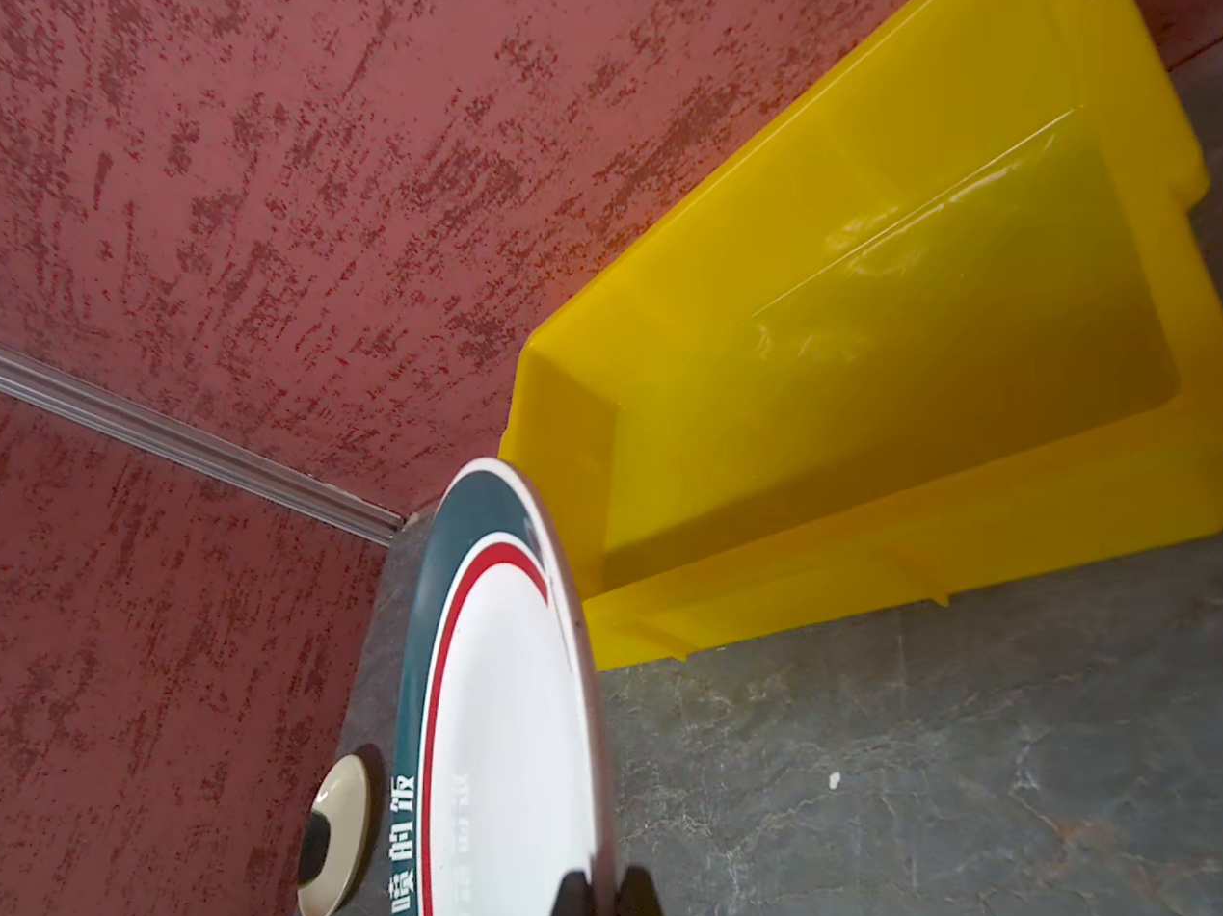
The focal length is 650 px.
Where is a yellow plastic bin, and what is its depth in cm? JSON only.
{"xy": [897, 379], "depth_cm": 34.5}
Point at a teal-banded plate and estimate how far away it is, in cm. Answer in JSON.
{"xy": [499, 797], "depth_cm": 17.9}
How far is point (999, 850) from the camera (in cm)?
24.9
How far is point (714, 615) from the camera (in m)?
0.328
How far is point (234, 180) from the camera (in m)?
0.439
